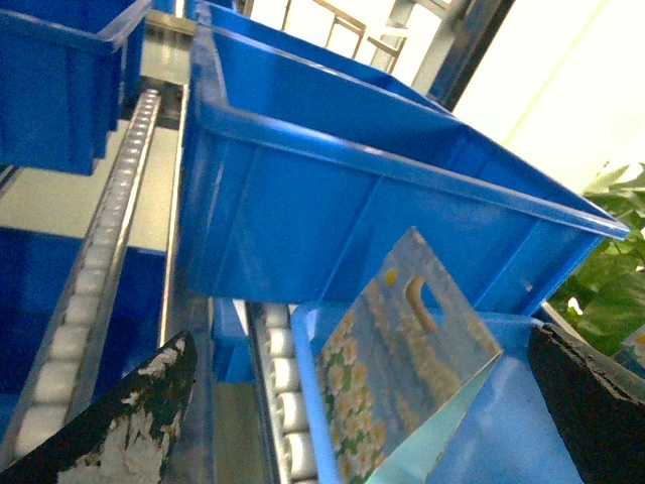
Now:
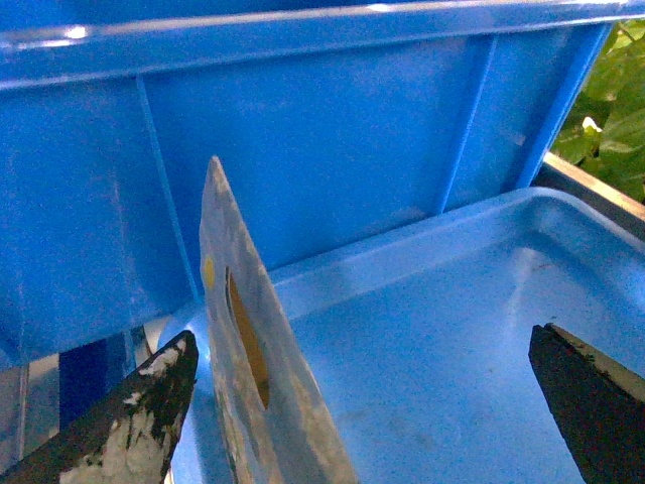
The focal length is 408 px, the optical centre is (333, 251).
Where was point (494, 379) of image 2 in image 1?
[483, 419]
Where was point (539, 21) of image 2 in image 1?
[563, 220]
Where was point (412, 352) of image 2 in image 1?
hidden
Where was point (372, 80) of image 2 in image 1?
[470, 217]
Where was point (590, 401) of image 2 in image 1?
on the gripper
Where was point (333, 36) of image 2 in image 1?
[465, 191]
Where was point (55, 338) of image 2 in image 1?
[238, 288]
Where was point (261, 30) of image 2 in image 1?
[437, 177]
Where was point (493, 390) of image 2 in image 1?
[481, 425]
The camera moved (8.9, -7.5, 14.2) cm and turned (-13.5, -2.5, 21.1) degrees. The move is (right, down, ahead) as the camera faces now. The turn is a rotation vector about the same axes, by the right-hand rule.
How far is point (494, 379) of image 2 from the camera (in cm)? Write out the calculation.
In image 1: (483, 419)
Lens distortion: small
With the camera's turn undone = (483, 419) rotated by (13.5, 2.5, -21.1) degrees = (527, 254)
Disparity in y = 254 − 379 = -125 px
Pixels from centre = 254 − 251 = 3 px
Depth = (focal length × move down − pixels from centre × move ahead) ÷ disparity = (408 × (-7.5) − 3 × 14.2) ÷ (-125) = (-3060 − 42.6) ÷ (-125) = -3102.6 ÷ (-125) = 24.8 cm
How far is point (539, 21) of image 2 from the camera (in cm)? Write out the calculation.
In image 1: (563, 220)
Lens distortion: small
With the camera's turn undone = (563, 220) rotated by (13.5, 2.5, -21.1) degrees = (557, 25)
Disparity in x = 557 − 539 = 18 px
Pixels from centre = 557 − 333 = 224 px
Depth = (focal length × move right − pixels from centre × move ahead) ÷ disparity = (408 × 8.9 − 224 × 14.2) ÷ 18 = (3631.2 − 3180.8) ÷ 18 = 450.4 ÷ 18 = 25.0 cm
